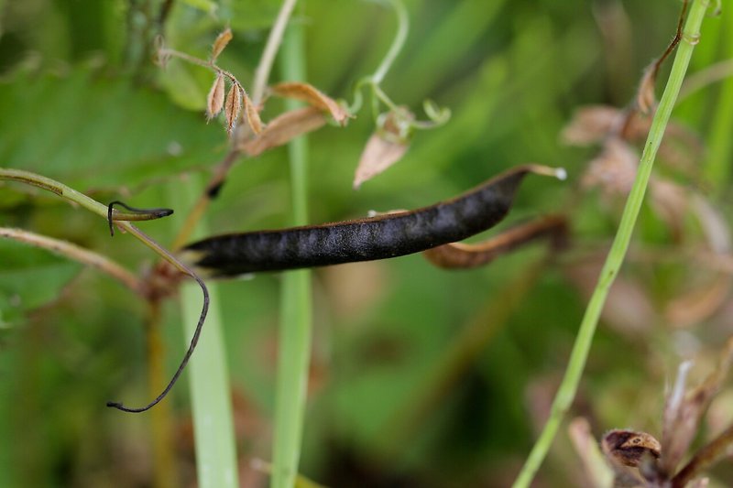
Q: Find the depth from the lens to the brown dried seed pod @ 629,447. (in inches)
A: Its depth is about 4.7 in.
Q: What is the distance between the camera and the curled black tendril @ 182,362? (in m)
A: 0.117 m, roughly.
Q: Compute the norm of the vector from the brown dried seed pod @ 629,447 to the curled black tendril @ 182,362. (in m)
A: Close to 0.046 m.
